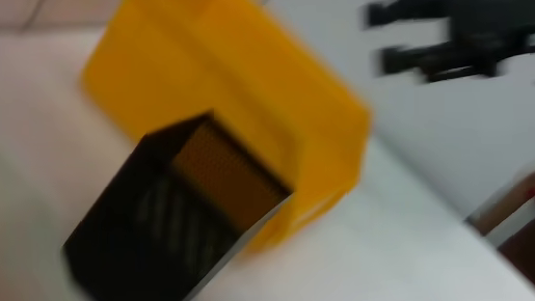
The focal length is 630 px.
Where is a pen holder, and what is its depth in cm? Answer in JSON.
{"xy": [167, 220], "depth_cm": 32.6}
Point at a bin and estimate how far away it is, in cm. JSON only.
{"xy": [230, 64], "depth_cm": 43.3}
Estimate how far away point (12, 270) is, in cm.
30.7
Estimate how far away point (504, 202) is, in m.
2.651
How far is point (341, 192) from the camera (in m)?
0.542
